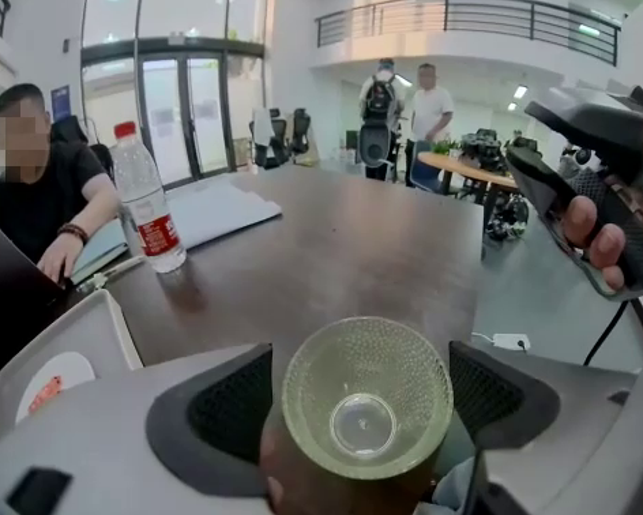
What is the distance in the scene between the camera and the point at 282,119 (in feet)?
8.14

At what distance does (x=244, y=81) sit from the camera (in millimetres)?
3361

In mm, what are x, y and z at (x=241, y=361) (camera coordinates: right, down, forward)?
(-33, 42, 80)

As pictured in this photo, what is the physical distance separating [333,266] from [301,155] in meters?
4.54

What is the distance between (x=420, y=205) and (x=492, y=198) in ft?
4.11

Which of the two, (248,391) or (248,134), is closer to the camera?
(248,391)

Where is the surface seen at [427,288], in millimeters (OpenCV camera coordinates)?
(142, 44, 256)

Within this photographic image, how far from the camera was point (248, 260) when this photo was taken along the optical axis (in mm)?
330

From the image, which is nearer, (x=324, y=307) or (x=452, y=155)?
(x=324, y=307)

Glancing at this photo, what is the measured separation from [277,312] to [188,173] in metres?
4.42

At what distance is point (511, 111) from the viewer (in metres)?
2.85

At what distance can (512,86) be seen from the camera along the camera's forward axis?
2264 mm

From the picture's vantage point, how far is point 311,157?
470.4 centimetres

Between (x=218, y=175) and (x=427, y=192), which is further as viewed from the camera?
(x=218, y=175)

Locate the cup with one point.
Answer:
(364, 397)

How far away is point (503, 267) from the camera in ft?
4.80

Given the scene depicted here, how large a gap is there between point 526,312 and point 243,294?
1817 mm

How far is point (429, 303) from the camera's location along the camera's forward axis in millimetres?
235
